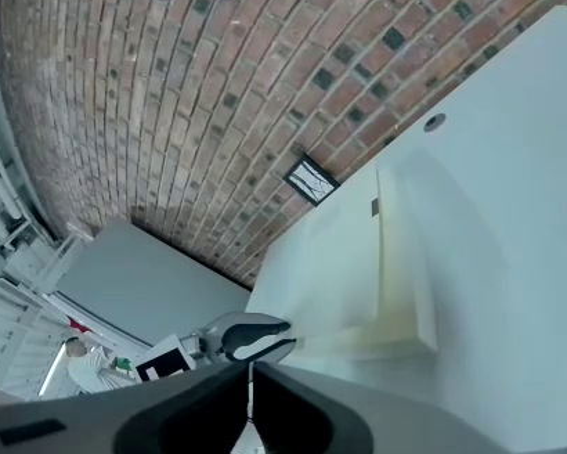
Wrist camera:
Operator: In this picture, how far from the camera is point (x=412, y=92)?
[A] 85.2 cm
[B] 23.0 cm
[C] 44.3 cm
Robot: C
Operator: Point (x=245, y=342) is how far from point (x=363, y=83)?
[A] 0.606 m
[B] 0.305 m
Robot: A
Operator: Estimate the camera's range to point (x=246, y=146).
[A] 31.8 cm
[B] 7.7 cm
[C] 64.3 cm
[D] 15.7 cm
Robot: C
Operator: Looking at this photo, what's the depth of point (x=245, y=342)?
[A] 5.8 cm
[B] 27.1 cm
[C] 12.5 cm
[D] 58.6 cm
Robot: B
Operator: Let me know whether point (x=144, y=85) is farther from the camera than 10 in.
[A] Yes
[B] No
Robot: A
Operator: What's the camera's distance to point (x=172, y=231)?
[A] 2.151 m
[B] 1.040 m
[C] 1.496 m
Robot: B
